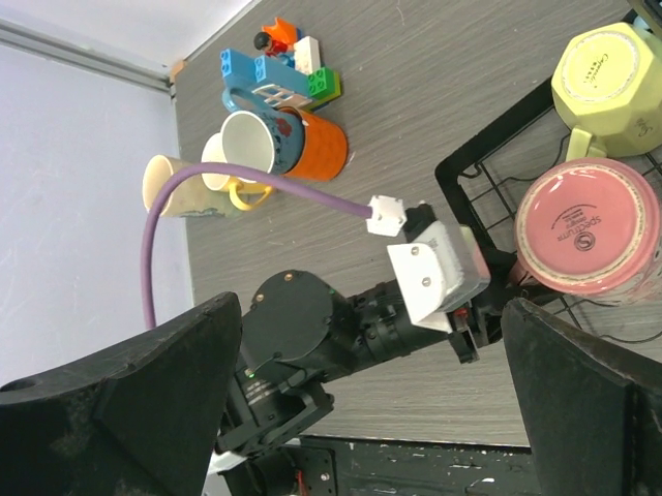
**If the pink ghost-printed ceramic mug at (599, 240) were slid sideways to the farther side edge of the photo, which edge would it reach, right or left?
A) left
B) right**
A

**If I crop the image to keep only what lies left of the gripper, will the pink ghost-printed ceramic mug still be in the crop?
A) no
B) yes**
A

